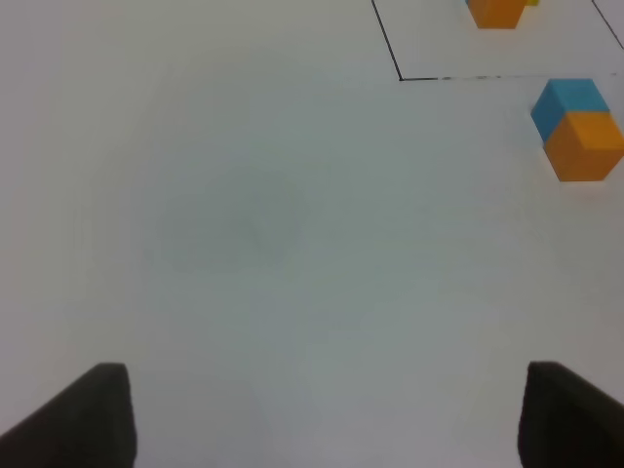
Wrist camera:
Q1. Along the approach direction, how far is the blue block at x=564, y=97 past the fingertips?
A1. approximately 37.5 cm

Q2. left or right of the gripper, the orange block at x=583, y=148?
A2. right

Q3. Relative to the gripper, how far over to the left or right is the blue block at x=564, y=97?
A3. right 19.4 cm

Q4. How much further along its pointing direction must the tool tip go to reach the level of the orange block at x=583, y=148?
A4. approximately 33.3 cm

